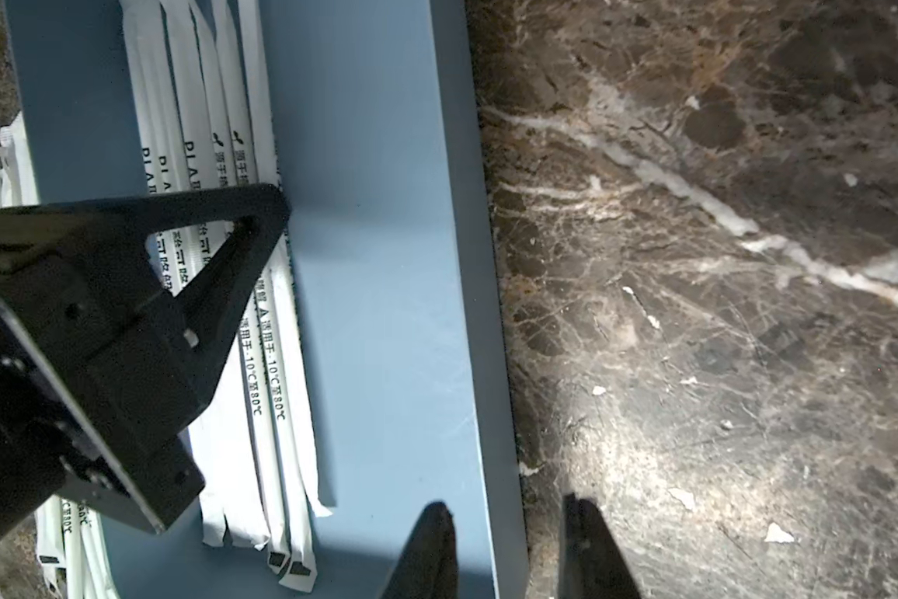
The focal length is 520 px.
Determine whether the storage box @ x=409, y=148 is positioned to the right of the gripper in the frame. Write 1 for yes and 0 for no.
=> 0
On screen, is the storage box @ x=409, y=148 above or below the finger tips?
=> above
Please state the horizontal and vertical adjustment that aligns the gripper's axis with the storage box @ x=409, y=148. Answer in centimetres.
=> left: 3.5 cm, up: 2.5 cm
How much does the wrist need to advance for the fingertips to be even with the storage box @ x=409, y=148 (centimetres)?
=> 11.8 cm
